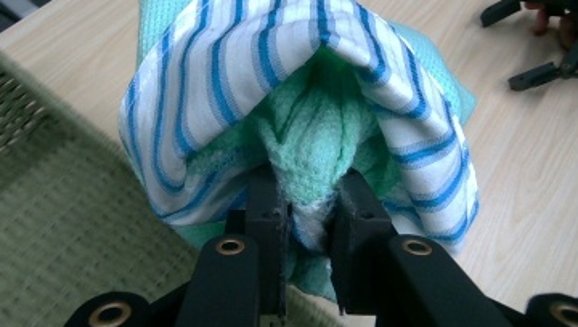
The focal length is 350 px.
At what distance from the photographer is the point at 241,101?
78mm

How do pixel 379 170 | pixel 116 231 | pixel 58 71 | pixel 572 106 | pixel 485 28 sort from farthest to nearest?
pixel 485 28 → pixel 572 106 → pixel 58 71 → pixel 116 231 → pixel 379 170

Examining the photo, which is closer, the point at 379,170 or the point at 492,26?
the point at 379,170

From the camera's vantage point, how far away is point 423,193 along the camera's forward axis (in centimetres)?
9.3

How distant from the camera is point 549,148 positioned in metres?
0.37

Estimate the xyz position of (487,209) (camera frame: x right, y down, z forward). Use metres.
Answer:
(0.184, 0.043, 0.331)

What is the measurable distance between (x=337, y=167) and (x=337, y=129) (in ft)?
0.03

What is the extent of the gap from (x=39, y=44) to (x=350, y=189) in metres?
0.41

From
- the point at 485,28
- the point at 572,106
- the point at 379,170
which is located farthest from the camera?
the point at 485,28

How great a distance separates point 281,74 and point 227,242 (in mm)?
37

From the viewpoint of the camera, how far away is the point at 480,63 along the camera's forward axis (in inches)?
16.10

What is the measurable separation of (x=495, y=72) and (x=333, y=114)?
390 millimetres

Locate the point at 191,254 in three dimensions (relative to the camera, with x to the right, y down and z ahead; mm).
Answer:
(-80, 74, 280)

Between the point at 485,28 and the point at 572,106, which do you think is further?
the point at 485,28

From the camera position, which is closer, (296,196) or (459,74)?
(296,196)

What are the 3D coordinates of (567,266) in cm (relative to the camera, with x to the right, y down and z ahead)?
(24.5, 9.1, 31.6)

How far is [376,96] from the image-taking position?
0.08 metres

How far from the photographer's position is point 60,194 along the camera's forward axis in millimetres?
289

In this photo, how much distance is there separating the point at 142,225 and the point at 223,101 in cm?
24.2

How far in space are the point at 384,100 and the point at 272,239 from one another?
41 millimetres

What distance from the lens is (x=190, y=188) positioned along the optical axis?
0.324 ft

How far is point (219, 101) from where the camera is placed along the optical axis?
0.261 ft

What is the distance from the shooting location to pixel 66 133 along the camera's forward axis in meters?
0.31
